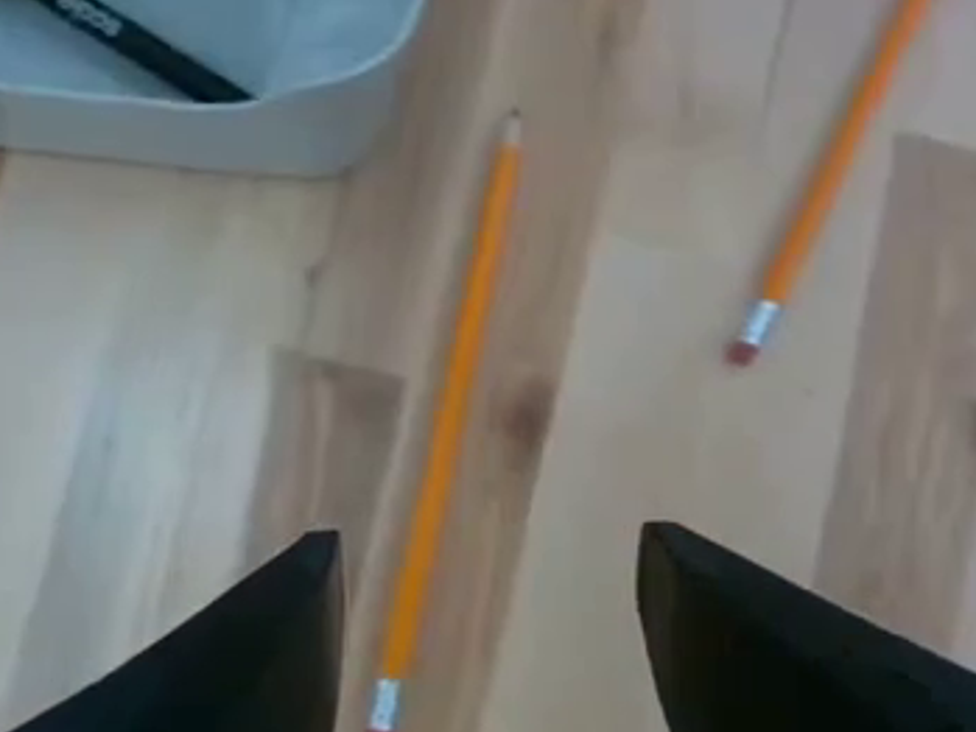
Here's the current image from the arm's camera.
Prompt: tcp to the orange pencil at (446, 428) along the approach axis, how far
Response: 150 mm

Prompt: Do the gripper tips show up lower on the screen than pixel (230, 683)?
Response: no

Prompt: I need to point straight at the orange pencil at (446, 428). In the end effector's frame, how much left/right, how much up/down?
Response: right 2 mm, then down 40 mm

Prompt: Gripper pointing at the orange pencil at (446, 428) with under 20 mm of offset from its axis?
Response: no

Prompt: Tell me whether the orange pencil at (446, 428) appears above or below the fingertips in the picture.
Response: above

